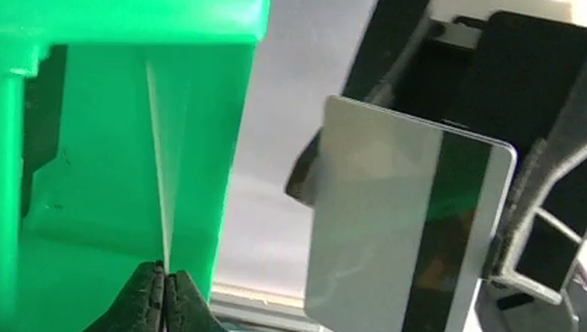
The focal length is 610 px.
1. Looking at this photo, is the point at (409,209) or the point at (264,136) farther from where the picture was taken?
The more distant is the point at (264,136).
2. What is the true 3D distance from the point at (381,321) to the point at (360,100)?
About 7.8 centimeters, straight-line.
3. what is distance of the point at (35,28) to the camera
Roughly 7.7 centimeters from the viewpoint.
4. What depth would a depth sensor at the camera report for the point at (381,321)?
Roughly 19.3 centimeters from the viewpoint.
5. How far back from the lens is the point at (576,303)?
Roughly 34.4 centimeters from the viewpoint.
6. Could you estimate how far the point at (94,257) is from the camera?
Depth: 21.9 centimeters.
